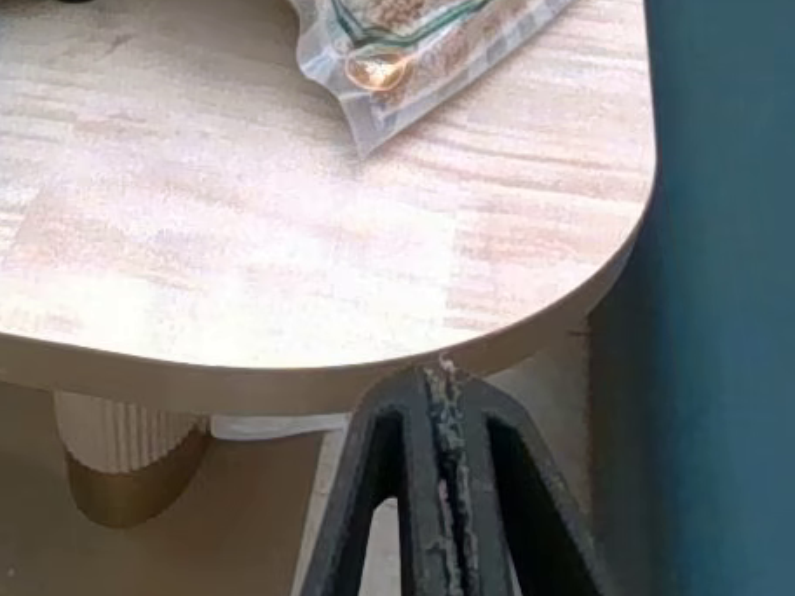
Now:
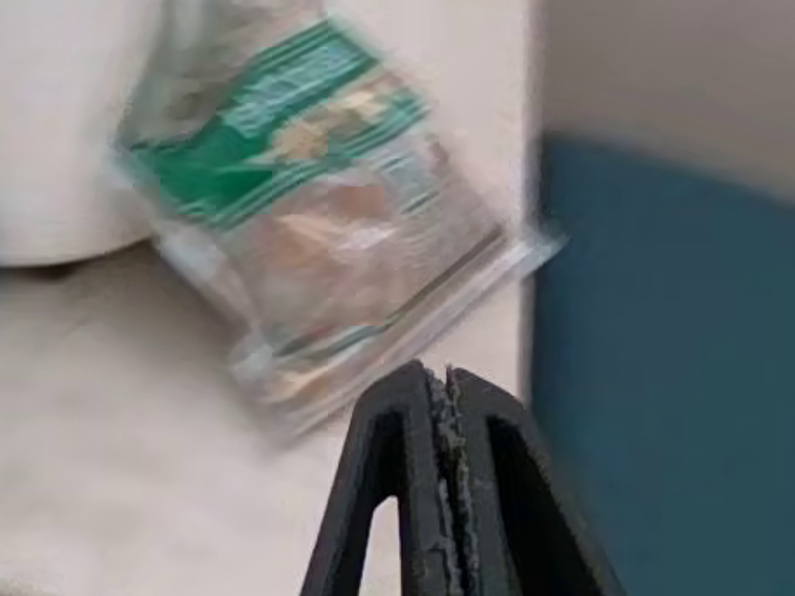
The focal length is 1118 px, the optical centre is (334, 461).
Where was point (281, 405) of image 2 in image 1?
[365, 100]
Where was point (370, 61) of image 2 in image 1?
out of view
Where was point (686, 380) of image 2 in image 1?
out of view
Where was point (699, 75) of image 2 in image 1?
out of view
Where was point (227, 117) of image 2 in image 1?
out of view
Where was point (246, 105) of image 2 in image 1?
out of view
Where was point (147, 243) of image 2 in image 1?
out of view
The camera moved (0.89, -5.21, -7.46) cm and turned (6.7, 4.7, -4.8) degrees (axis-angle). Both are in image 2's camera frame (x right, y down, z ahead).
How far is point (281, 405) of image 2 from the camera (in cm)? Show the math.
Match in image 1: (365, 100)
Lens distortion: small
Corrected for the turn = (365, 100) rotated by (-6.7, -4.7, 4.8) degrees = (298, 240)
Disparity in y = 240 - 405 = -165 px
Pixels from centre = 240 - 461 = -221 px
Depth = (focal length × move down - pixels from centre × move ahead) / disparity = (1118 × (-5.21) - (-221) × (-7.46)) / (-165) = (-5824.78 - 1648.66) / (-165) = -7473.44 / (-165) = 45.3 cm
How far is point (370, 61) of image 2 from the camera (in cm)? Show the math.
Match in image 1: out of view, so can't triangulate
Estimated depth ≈ 52.9 cm
